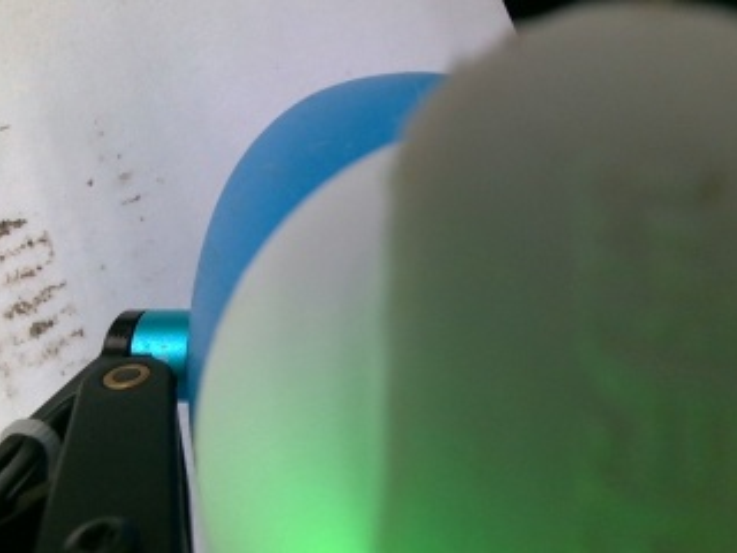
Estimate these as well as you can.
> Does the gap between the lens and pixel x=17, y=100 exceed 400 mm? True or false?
False.
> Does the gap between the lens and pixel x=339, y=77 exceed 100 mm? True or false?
True.
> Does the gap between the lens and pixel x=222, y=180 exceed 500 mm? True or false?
False.
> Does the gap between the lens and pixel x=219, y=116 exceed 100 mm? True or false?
True.
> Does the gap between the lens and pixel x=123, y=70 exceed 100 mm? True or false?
True.
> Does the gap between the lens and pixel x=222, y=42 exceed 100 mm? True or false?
True.
